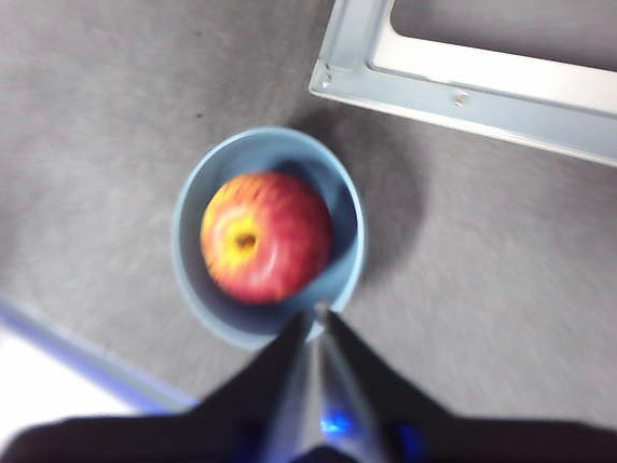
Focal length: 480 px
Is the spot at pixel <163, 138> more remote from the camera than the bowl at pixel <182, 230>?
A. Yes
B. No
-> A
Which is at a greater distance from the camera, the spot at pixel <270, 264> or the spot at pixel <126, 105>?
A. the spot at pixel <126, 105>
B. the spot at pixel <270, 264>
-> A
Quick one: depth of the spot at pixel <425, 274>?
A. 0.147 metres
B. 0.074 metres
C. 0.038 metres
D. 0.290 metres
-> D
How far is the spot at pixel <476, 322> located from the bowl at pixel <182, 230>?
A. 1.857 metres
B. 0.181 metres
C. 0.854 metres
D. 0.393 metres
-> B
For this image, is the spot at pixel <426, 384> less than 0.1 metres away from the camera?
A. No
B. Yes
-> A
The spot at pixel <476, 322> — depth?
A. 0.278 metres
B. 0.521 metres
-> A
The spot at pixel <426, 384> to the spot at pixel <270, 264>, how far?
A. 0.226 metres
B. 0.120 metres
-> B
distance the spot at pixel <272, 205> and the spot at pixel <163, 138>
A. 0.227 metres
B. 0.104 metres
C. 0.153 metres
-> C
